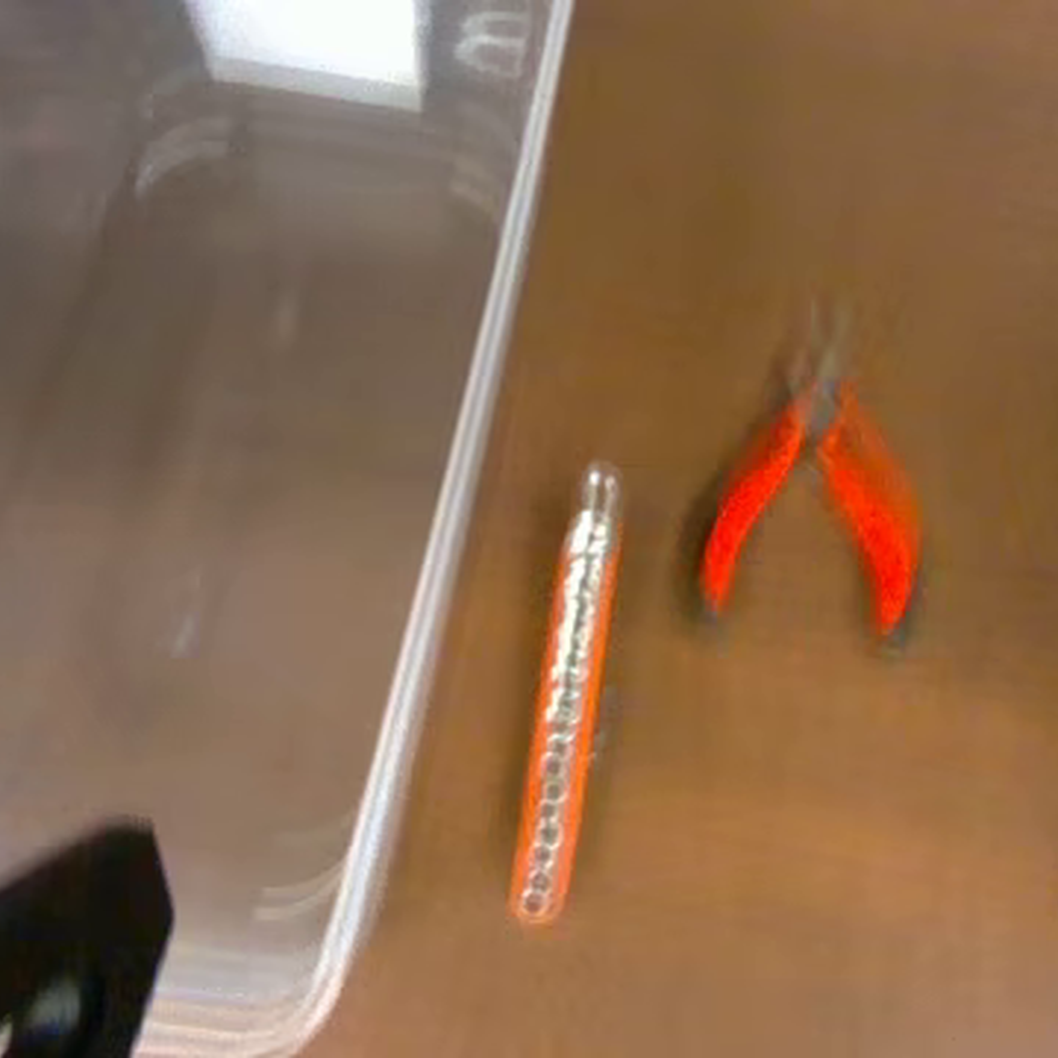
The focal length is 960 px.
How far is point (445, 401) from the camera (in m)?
0.344
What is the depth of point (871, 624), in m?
0.324
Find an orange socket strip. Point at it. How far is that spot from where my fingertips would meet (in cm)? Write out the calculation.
Where the fingertips would meet: pixel (616, 868), depth ~ 9.5 cm
Orange socket strip: pixel (586, 562), depth ~ 30.6 cm
Forward = object depth - fingertip depth = 30.6 - 9.5 = 21.1 cm
Right of the fingertips ~ -1.2 cm
Down from the fingertips ~ -2.3 cm
Distance = sqrt(forward**2 + right**2 + down**2) = sqrt(21.1**2 + (-1.2)**2 + (-2.3)**2) = 21.3 cm
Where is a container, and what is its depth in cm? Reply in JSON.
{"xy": [89, 368], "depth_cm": 34.0}
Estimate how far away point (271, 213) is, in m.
0.367
